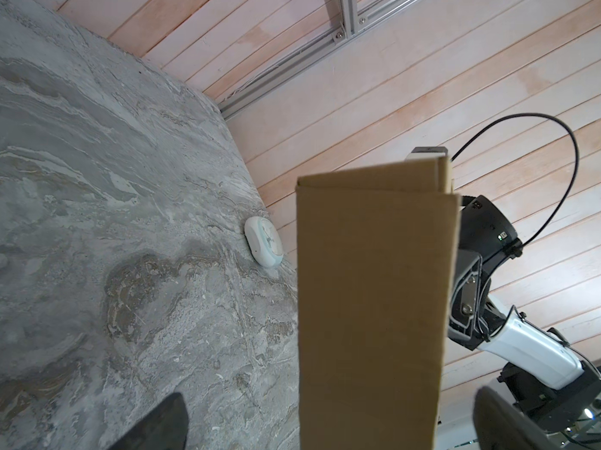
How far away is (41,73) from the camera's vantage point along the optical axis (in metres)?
0.340

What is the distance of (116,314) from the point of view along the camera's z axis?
0.289 m

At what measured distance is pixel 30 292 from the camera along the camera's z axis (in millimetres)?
238

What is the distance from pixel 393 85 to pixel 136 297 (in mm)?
709

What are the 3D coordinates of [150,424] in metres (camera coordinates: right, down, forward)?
(-0.040, 0.051, 0.081)

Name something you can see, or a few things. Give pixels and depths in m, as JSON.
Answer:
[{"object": "white round clock", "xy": [265, 242], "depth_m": 0.589}]

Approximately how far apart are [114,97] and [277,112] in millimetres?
437

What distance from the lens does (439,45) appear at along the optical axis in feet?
2.307

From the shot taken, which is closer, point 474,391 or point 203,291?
point 203,291

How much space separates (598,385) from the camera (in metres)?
0.353

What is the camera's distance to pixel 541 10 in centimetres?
65.3

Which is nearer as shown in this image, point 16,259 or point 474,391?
point 16,259

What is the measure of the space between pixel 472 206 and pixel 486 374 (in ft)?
2.302

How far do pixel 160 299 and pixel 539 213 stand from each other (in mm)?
864

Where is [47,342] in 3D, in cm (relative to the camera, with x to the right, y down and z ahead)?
(-18.6, 8.3, 23.2)

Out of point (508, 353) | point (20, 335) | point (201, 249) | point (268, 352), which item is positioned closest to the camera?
point (20, 335)

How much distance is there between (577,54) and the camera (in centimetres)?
64.5

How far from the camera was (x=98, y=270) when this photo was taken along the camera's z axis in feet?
0.963
